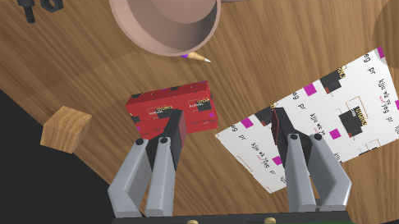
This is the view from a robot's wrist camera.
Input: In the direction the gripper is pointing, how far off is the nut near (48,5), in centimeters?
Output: 14.8
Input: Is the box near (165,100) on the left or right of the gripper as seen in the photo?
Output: left
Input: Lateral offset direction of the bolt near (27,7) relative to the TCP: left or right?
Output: left
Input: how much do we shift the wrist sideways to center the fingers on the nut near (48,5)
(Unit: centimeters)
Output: left by 21.7
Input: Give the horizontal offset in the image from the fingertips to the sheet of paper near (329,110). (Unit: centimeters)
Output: right by 17.4
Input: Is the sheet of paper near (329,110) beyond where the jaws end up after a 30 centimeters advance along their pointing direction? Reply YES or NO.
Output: NO
